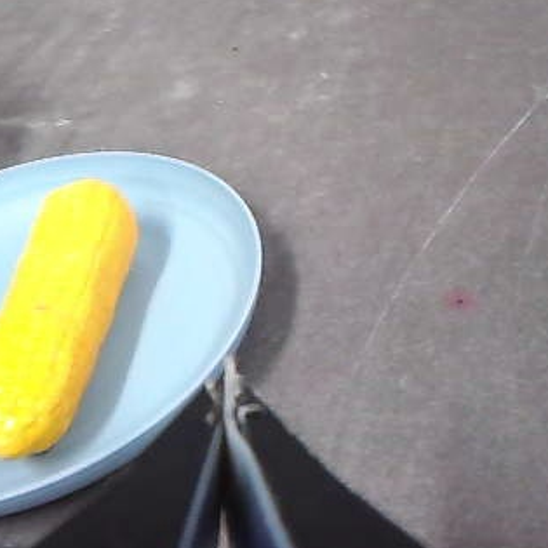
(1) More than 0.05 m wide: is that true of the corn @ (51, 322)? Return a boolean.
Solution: False
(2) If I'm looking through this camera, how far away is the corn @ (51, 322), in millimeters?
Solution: 268
